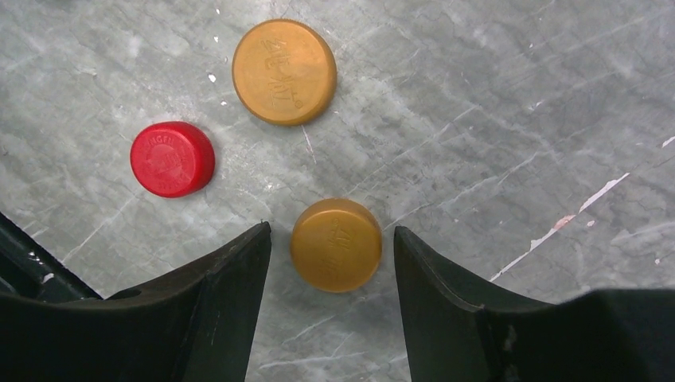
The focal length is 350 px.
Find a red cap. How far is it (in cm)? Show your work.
Position in the image: (172, 149)
Opposite edges: (172, 122), (172, 196)
Span in pixels = 196 - 122 = 74 px
Physical span ~ 3.1 cm
Depth = focal length * physical span / span in pixels = 350 * 3.1 / 74 = 14.7 cm
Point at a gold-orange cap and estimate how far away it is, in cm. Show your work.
Position in the image: (284, 71)
Opposite edges: (232, 72), (336, 72)
Span in pixels = 336 - 232 = 104 px
Physical span ~ 4.0 cm
Depth = focal length * physical span / span in pixels = 350 * 4.0 / 104 = 13.5 cm
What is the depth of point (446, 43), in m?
0.137
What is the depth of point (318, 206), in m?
0.149
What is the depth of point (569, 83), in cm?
13.9
